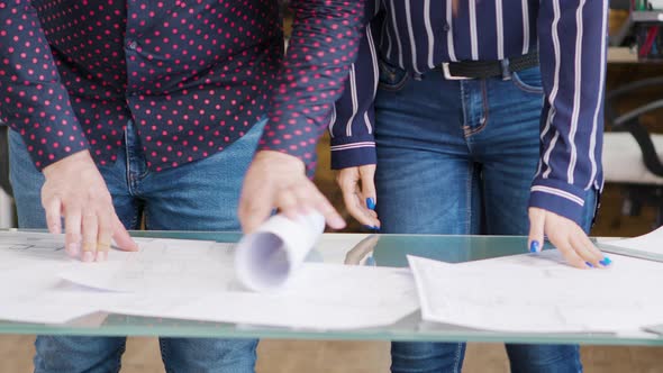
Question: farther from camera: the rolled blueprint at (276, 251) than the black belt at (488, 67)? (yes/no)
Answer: no

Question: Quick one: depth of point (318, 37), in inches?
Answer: approximately 87.9 inches

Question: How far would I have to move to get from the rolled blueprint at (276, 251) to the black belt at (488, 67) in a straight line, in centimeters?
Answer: approximately 68.8 centimeters

